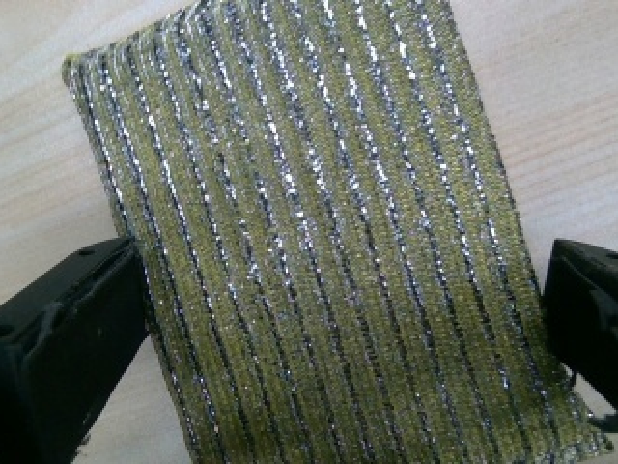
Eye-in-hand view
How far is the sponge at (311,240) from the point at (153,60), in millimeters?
54 mm
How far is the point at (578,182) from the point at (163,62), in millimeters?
109 mm
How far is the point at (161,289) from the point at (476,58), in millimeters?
99 mm
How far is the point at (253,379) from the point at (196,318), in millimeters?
19 mm
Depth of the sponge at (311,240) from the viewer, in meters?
0.092 m
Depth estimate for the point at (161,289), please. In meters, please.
0.094 m
